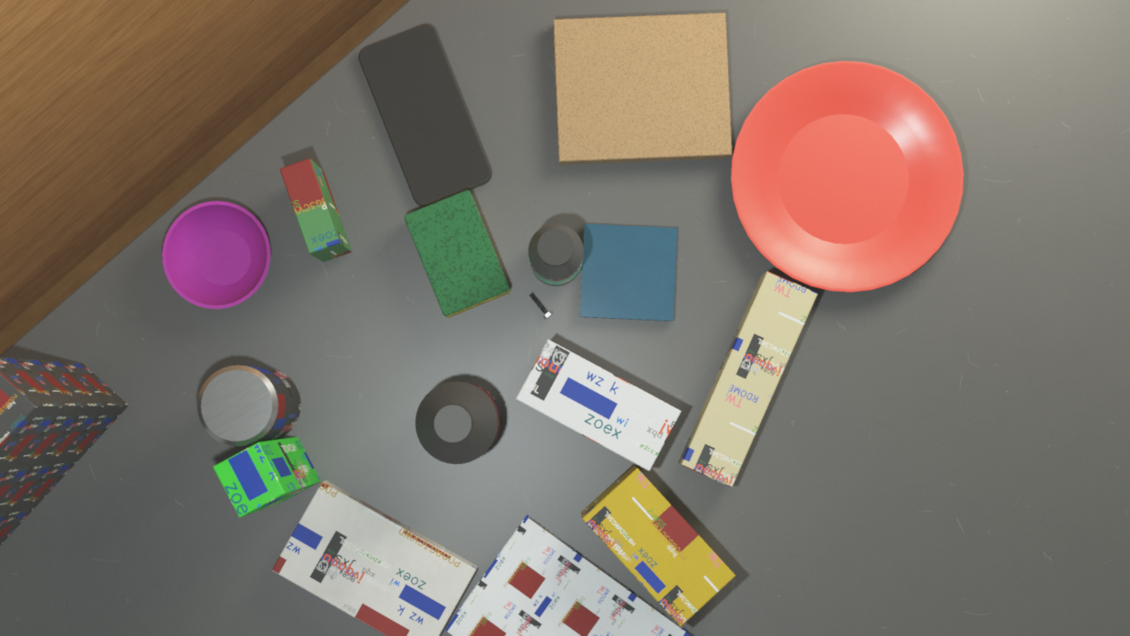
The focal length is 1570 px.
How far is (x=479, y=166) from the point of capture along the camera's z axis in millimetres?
1407

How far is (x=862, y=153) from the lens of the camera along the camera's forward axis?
141.3 cm

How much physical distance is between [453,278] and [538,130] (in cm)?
15.9

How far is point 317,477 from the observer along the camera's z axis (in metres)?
1.391

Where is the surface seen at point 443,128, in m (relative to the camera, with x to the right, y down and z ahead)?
(-0.109, -0.169, 1.409)

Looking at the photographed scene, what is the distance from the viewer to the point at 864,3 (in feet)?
4.673

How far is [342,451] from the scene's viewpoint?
1402 millimetres

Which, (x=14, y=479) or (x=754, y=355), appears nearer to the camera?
(x=14, y=479)

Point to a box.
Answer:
(642, 89)

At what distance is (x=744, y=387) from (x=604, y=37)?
335mm

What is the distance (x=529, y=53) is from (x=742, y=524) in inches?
18.24

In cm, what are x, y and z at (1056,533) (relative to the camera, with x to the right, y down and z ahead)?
(43.7, 19.2, 140.0)

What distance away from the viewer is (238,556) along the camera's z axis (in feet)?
4.583

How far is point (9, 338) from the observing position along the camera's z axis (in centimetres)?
208.7

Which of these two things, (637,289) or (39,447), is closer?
(39,447)

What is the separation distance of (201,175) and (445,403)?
94.0 cm

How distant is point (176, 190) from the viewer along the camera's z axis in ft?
6.882
